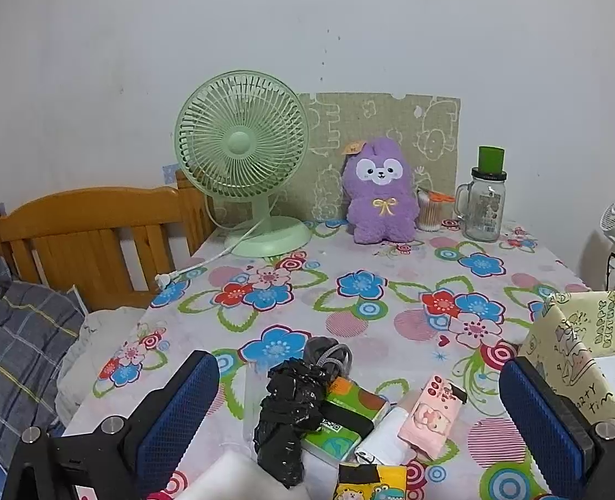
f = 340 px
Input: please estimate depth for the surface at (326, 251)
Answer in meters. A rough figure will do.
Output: 0.62 m
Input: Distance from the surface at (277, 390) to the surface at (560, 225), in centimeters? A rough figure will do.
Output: 86 cm
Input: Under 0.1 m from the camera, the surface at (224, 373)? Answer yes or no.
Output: no
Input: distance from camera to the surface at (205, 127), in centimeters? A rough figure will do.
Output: 49 cm
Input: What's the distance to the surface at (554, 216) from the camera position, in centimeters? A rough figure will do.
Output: 71 cm
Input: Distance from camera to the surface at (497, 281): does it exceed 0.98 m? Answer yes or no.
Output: no
